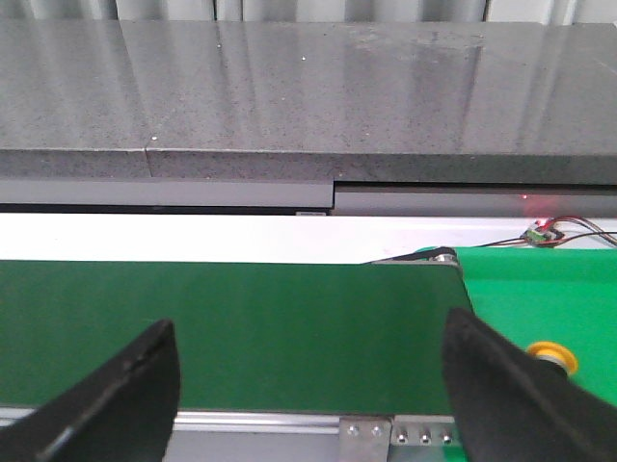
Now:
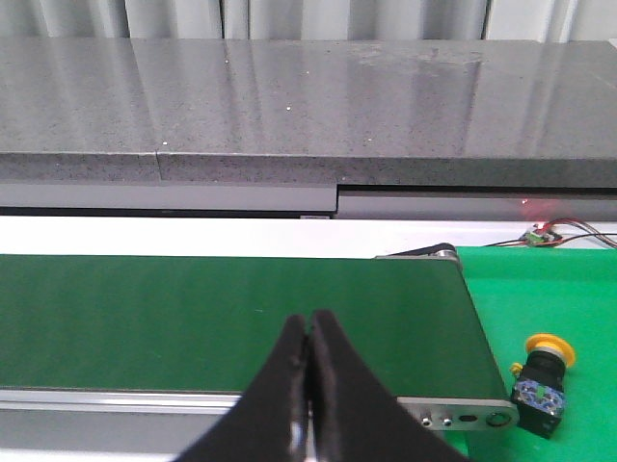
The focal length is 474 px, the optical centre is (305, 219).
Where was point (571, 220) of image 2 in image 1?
[574, 218]
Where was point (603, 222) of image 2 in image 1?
[607, 219]
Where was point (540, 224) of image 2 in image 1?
[542, 221]
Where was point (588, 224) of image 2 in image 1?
[592, 222]
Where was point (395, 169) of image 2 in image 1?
[394, 166]
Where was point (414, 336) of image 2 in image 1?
[413, 350]
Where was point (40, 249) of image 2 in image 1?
[28, 249]
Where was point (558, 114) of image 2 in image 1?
[562, 104]
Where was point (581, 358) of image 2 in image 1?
[584, 365]
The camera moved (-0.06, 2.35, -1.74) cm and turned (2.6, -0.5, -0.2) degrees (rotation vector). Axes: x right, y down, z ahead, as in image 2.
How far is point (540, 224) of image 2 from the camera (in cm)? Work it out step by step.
Same point in image 1: (542, 221)
Lens distortion: small
With the camera's turn undone = (542, 221) rotated by (-2.6, 0.5, 0.2) degrees = (547, 243)
Parallax in y = 243 - 224 = 19 px
Pixels from centre = 243 - 219 = 24 px
Depth = (focal length * move down - pixels from centre * move ahead) / parallax = (474 * 2.35 - 24 * (-1.74)) / 19 = (1113.9 - (-41.76)) / 19 = 1155.66 / 19 = 60.8 cm
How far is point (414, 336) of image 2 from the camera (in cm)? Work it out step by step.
Same point in image 1: (413, 350)
Lens distortion: small
With the camera's turn undone = (413, 350) rotated by (-2.6, 0.5, 0.2) degrees = (418, 374)
Parallax in y = 374 - 336 = 38 px
Pixels from centre = 374 - 219 = 155 px
Depth = (focal length * move down - pixels from centre * move ahead) / parallax = (474 * 2.35 - 155 * (-1.74)) / 38 = (1113.9 - (-269.7)) / 38 = 1383.6 / 38 = 36.4 cm
